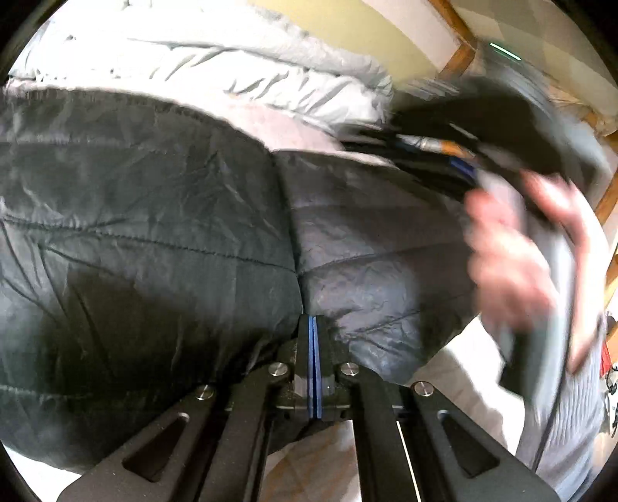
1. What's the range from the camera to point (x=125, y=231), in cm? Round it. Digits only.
8
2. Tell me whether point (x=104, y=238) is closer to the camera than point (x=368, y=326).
yep
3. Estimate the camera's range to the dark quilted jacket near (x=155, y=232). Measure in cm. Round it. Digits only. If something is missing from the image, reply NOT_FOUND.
8
